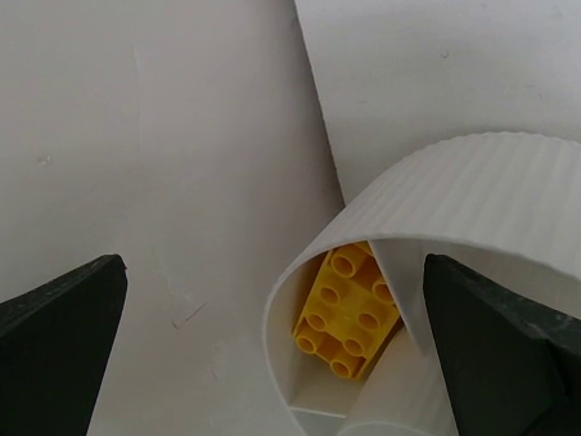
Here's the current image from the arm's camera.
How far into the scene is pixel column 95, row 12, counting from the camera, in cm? 15.2
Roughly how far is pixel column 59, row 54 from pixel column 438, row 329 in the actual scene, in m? 0.131
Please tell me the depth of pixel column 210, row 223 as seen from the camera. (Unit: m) 0.197
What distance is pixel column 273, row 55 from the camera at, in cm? 21.9
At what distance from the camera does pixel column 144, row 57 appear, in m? 0.168
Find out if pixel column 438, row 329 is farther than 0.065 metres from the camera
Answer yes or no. Yes
